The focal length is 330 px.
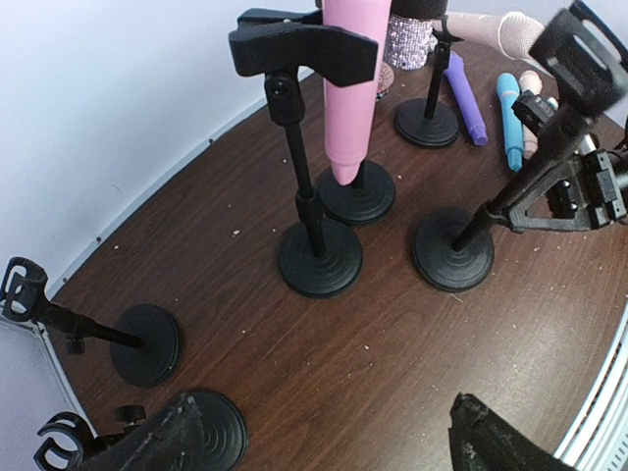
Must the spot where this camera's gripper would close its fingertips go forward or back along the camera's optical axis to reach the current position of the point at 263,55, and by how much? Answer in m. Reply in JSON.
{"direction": "forward", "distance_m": 0.059}

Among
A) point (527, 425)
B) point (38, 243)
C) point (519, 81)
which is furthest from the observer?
point (519, 81)

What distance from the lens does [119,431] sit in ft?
1.136

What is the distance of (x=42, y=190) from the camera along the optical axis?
366 millimetres

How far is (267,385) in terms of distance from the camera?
0.368 metres

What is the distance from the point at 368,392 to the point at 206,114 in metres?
0.509

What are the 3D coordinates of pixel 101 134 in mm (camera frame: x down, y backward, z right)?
(-165, -400, -330)

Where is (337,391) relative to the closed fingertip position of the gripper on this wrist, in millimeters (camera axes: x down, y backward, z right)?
(116, -267, 15)

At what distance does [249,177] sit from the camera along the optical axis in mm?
500

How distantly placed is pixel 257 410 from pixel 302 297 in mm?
151

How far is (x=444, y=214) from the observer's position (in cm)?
42.8

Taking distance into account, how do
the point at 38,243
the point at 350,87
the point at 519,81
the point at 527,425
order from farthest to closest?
the point at 519,81
the point at 38,243
the point at 527,425
the point at 350,87

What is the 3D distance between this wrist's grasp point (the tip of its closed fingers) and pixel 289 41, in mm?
166

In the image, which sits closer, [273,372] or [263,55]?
[263,55]

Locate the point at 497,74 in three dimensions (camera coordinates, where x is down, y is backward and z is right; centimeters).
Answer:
(-36.8, -57.9, 37.7)

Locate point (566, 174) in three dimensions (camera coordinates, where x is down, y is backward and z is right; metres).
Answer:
(-0.063, -0.236, 0.217)

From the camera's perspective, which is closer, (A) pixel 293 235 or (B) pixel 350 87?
(B) pixel 350 87

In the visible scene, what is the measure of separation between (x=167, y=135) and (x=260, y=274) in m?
0.294

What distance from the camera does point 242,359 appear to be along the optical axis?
0.383 m

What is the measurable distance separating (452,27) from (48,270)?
0.715 meters

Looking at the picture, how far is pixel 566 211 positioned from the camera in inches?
9.73

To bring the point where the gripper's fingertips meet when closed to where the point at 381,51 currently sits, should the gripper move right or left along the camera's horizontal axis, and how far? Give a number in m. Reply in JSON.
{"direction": "right", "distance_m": 0.030}

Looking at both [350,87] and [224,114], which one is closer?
[350,87]

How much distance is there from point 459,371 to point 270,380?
0.747ft

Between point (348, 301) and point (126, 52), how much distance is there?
0.455 metres

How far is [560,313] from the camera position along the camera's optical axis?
36.8 cm

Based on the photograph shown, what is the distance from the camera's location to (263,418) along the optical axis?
1.152 feet
